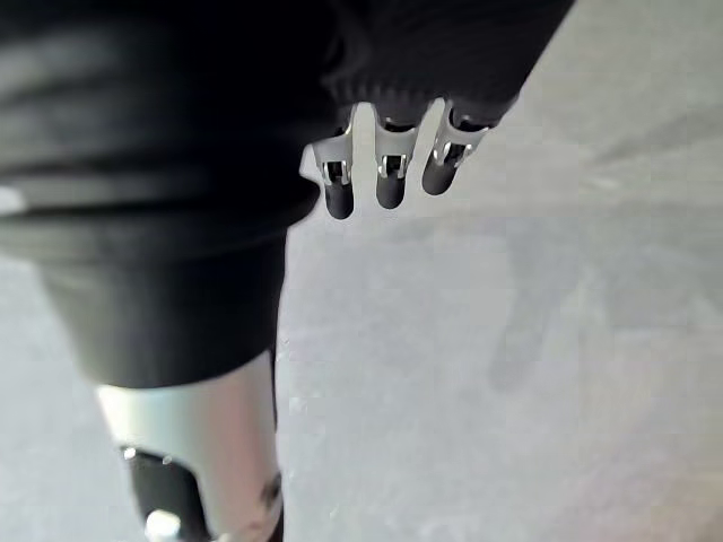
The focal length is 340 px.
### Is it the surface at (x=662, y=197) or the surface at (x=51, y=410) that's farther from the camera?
The surface at (x=662, y=197)

